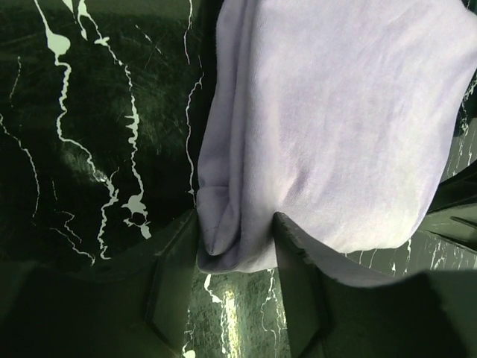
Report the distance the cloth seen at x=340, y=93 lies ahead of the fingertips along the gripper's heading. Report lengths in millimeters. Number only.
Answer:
69
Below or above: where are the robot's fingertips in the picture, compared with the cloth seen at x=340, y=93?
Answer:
below
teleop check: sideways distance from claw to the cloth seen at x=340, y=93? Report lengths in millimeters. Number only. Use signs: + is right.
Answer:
+61
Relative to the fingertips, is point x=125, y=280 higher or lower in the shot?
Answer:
lower
